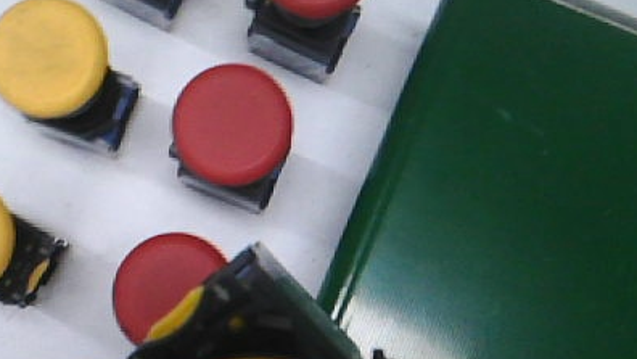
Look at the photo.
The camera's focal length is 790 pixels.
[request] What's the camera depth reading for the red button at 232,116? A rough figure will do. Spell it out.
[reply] Ten inches
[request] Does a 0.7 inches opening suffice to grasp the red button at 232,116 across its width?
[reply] No
